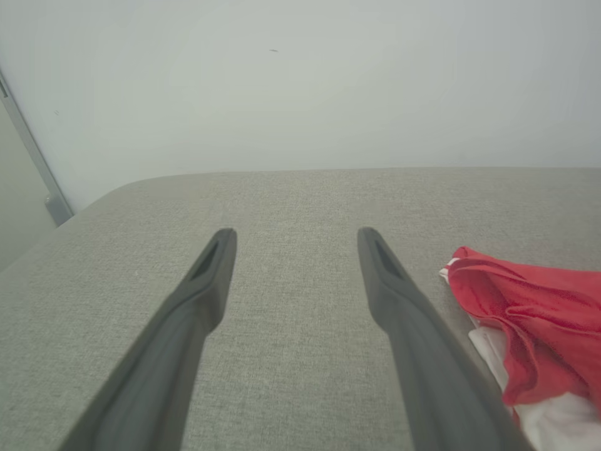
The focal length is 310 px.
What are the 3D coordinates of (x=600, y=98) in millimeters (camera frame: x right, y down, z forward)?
(569, -240, 526)

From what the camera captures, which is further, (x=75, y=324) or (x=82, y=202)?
(x=82, y=202)

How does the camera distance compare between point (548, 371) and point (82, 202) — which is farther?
point (82, 202)

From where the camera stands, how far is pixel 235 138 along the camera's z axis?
671mm

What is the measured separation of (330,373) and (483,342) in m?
0.10

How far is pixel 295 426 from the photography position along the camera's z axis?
178 mm

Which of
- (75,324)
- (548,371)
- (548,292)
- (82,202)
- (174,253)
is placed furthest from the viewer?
(82,202)

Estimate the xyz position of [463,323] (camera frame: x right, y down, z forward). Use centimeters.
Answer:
(11.7, 7.0, 21.5)

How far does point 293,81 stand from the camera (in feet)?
1.92

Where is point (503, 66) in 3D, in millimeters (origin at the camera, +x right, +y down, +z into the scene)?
(370, -290, 521)

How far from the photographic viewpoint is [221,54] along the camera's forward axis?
0.58 meters

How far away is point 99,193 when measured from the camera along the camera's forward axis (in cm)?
81.0

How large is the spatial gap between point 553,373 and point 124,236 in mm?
398

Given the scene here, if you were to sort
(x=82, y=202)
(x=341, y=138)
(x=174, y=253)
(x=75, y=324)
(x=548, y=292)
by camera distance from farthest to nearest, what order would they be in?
(x=82, y=202)
(x=341, y=138)
(x=174, y=253)
(x=75, y=324)
(x=548, y=292)

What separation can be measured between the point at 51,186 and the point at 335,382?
93.2cm

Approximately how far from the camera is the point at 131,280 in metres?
0.29

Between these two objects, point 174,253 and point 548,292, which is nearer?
point 548,292

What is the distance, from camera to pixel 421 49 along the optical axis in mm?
524

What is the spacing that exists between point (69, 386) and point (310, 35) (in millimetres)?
590

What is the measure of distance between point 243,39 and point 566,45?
57.9 cm

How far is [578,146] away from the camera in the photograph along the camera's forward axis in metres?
0.58

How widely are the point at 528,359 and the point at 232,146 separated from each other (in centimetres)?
64.5

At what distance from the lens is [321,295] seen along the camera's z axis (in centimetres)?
25.0
